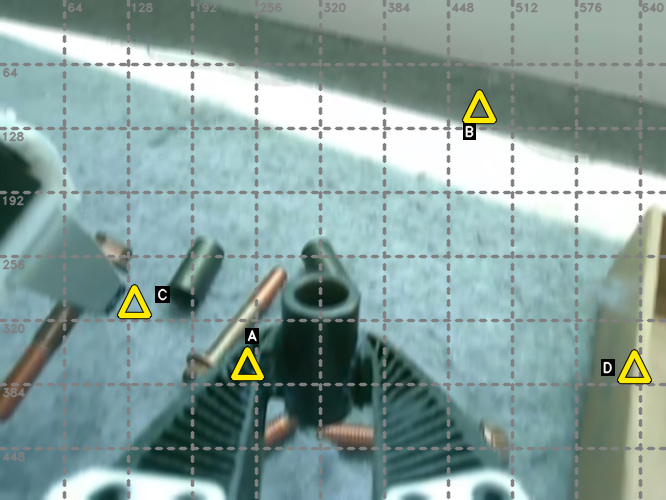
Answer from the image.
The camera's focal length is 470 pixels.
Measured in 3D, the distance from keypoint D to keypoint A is 13.4 centimetres.
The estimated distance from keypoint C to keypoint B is 29.0 centimetres.
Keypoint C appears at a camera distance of 24.2 centimetres.
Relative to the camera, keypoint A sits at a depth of 10.8 centimetres.
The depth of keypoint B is 37.6 centimetres.
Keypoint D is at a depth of 16.2 centimetres.
